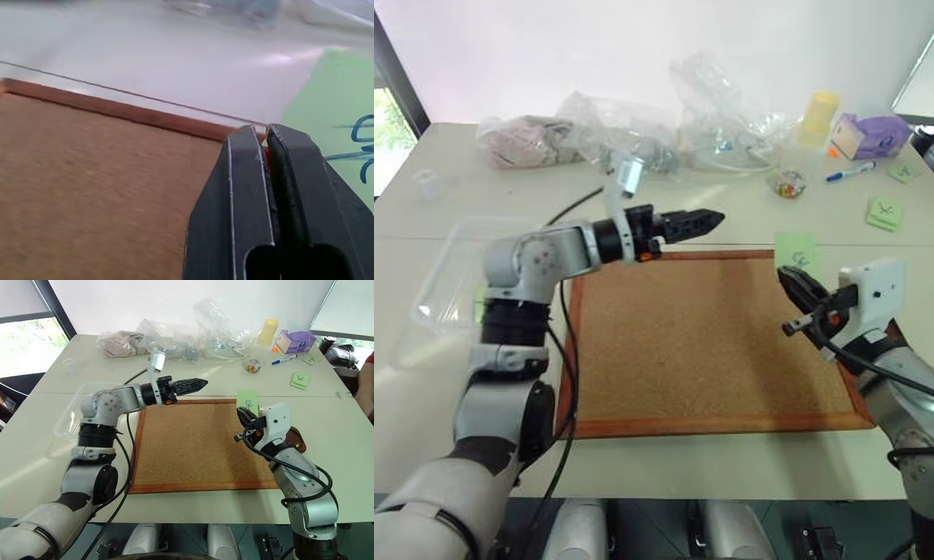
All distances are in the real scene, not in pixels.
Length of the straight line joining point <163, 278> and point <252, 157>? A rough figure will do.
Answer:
0.14m.
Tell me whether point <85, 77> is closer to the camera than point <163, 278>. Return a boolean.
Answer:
False
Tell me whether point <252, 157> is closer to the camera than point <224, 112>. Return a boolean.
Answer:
True
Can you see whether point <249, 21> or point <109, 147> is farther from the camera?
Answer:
Point <249, 21>.
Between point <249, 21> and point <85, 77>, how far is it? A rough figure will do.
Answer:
0.22m.
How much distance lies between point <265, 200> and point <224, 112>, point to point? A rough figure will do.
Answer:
0.25m.
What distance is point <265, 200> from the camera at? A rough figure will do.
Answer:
0.06m.
